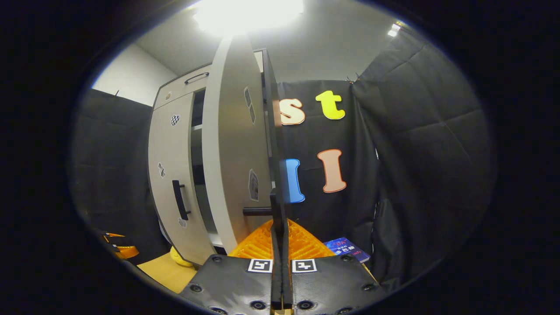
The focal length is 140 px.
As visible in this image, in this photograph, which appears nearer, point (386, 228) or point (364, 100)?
point (386, 228)

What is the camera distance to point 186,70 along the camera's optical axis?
37.6 centimetres

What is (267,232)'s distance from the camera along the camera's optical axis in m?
0.111

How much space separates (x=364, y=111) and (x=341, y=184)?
23.98 inches

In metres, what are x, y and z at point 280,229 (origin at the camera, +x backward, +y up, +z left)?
(-0.112, -0.070, 0.001)

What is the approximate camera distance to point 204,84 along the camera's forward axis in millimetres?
358

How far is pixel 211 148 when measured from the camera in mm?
98

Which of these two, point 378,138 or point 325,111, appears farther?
point 325,111

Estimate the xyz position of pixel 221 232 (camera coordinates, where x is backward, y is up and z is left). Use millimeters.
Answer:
(-95, -68, 50)

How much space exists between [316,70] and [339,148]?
0.810 metres

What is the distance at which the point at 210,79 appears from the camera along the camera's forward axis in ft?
0.330

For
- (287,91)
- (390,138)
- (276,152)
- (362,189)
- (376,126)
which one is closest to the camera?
(276,152)

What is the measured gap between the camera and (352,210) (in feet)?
2.788

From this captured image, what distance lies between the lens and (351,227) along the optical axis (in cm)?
83.5

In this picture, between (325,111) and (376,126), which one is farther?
(325,111)

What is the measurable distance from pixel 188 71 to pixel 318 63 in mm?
1095

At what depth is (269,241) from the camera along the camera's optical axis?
0.096 m

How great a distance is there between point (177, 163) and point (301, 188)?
72.1cm

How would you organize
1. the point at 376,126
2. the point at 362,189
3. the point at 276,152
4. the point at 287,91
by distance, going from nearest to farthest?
1. the point at 276,152
2. the point at 376,126
3. the point at 362,189
4. the point at 287,91

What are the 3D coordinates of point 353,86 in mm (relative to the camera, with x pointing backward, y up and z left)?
(-876, 681, -586)

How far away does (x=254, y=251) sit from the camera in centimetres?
8.1

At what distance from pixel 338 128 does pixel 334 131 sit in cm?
5.0

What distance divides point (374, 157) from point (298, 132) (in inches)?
21.76
